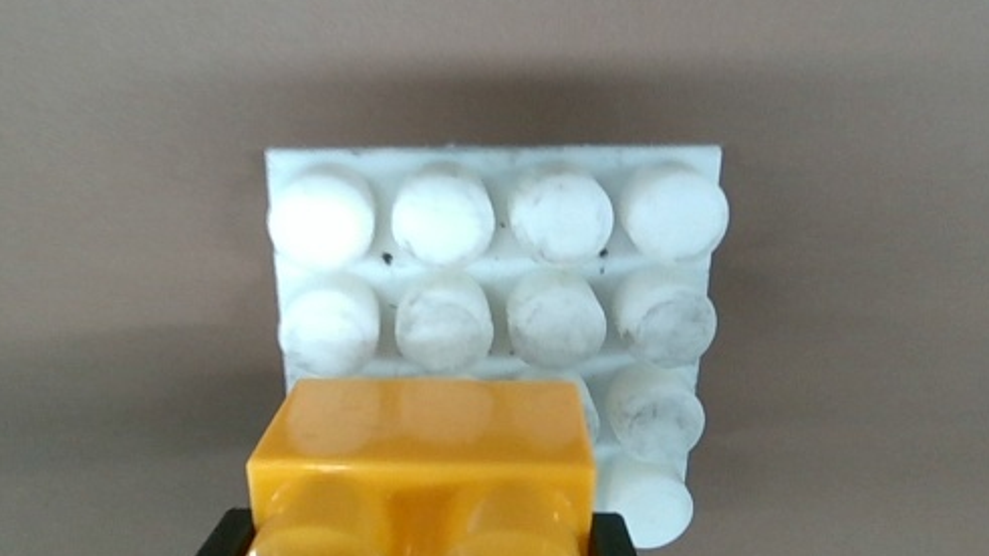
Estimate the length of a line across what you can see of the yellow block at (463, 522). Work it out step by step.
Real size ≈ 6.2 cm
Endpoints: (254, 517), (588, 525)
Size in pixels = √((588 - 254)² + (525 - 517)²) = 334 px
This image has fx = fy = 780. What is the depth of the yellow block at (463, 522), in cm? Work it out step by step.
Depth = focal length × real size / size in pixels = 780 × 6.2 / 334 = 14.5 cm
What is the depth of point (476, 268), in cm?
22.1
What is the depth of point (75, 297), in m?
0.235
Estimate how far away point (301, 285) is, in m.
0.220
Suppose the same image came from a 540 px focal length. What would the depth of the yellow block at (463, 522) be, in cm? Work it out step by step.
Depth = focal length × real size / size in pixels = 540 × 6.2 / 334 = 10.0 cm
